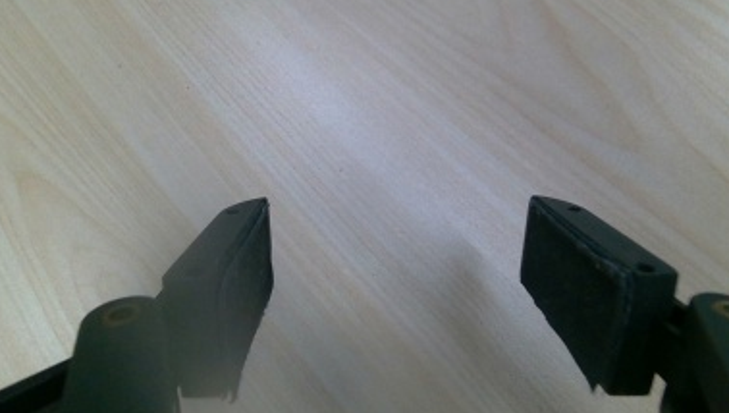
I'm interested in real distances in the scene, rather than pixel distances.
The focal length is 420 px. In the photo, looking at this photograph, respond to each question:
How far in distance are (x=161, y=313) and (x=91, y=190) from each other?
0.11 m

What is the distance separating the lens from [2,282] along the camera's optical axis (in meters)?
0.15

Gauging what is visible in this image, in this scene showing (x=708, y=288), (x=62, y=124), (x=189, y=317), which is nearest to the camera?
(x=189, y=317)

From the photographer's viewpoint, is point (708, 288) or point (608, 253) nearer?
point (608, 253)

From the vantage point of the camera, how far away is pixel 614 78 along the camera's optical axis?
149 mm

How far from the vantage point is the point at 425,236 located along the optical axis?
14.2cm

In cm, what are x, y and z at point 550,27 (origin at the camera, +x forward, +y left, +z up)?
(15.4, -6.9, 6.6)

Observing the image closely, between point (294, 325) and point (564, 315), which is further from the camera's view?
point (294, 325)

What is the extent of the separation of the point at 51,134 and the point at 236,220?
4.69 inches

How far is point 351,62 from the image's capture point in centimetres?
15.6

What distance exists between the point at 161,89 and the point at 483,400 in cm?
15.7

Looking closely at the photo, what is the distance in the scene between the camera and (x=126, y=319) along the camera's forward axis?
6.4 cm

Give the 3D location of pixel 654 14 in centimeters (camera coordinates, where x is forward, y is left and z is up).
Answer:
(15.3, -10.7, 7.1)

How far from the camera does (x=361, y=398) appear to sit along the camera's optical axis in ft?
0.44

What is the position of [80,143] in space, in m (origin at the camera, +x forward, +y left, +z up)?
(0.155, 0.107, 0.024)

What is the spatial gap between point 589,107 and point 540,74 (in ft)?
0.07

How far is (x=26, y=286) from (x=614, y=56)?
226 millimetres

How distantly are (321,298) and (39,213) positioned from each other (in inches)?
4.27

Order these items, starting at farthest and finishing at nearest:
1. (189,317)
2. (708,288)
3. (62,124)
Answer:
(62,124), (708,288), (189,317)

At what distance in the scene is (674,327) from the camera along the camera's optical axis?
0.218 feet

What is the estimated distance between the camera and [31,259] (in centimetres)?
14.8

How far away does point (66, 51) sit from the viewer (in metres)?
0.16
